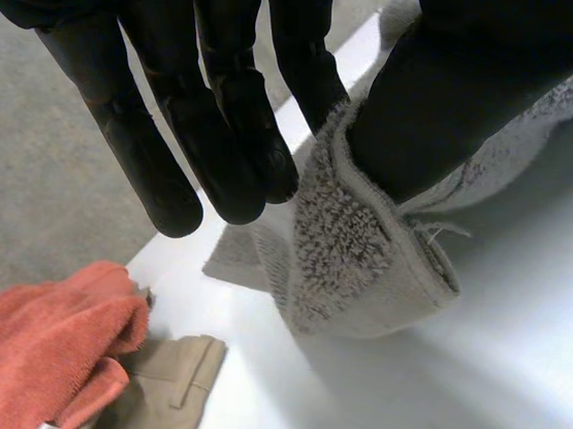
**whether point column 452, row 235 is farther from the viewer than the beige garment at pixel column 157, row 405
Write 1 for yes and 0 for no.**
0

